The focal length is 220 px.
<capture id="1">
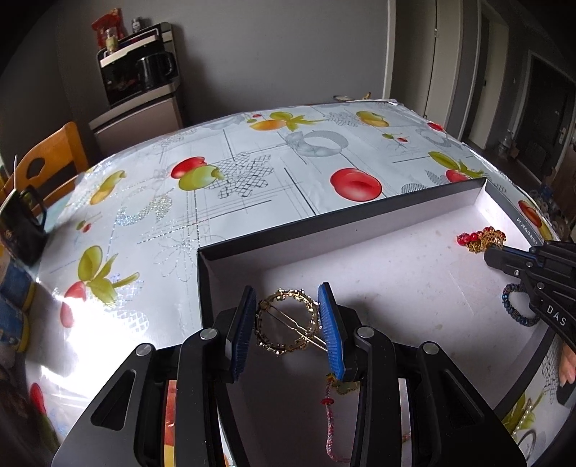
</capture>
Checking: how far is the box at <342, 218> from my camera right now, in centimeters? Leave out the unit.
14.7
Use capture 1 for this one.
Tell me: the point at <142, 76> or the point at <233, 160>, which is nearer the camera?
point at <233, 160>
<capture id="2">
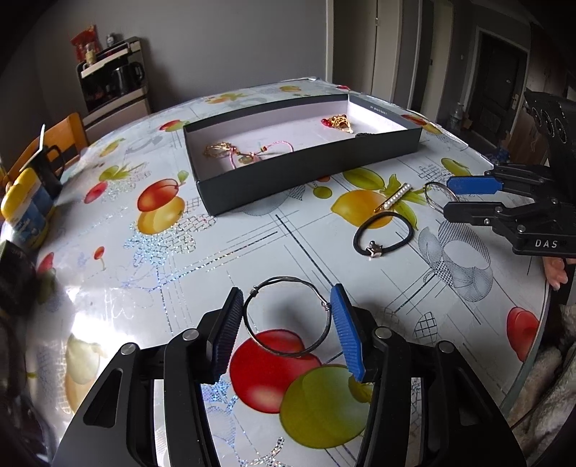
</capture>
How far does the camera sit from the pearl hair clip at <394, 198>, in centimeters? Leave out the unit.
20.0
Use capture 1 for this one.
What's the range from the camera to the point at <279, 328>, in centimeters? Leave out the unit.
12.9
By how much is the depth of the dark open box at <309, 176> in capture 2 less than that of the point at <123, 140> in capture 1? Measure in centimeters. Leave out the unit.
43.2
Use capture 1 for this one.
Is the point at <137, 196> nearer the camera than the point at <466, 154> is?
Yes
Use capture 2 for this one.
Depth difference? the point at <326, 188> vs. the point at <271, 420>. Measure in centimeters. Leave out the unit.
12.4
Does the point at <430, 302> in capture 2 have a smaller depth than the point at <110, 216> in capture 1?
Yes
